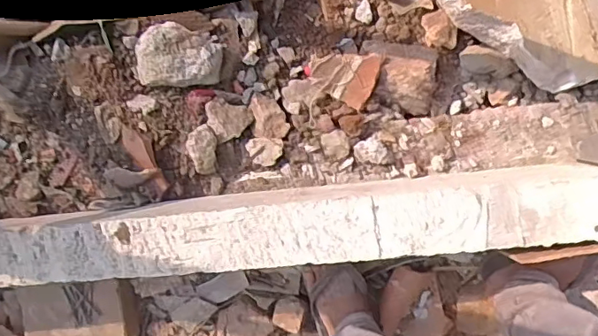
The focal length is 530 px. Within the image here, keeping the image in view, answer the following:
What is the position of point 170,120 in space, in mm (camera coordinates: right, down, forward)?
(-174, -64, 714)

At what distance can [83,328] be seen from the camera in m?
0.913

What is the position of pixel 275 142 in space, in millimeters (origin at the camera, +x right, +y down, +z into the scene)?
(-33, -35, 734)

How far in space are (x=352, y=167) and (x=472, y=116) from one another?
0.186m

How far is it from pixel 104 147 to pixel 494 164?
0.543 metres

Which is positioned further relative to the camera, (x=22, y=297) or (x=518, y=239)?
(x=22, y=297)

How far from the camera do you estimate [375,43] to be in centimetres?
73.9

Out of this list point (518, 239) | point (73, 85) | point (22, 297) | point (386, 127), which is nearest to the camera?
point (518, 239)

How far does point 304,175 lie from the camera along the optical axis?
760mm

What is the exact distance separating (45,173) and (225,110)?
10.01 inches

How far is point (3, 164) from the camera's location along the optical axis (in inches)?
27.54

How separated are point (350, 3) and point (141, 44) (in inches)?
11.37

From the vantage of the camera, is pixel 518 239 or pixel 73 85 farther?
pixel 73 85

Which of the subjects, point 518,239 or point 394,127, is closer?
point 518,239

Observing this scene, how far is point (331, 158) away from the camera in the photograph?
0.755m

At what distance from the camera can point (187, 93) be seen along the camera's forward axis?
2.342ft

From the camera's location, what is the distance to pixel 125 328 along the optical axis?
92.6cm

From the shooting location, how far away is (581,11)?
2.286ft

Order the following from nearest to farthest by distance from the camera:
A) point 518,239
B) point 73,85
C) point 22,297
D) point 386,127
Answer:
point 518,239, point 73,85, point 386,127, point 22,297

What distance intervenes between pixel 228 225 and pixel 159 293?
0.429 m

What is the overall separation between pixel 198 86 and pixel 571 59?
0.496 m

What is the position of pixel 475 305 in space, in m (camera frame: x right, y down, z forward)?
(0.311, 0.242, 0.928)

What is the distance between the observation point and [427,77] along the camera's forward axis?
28.68 inches
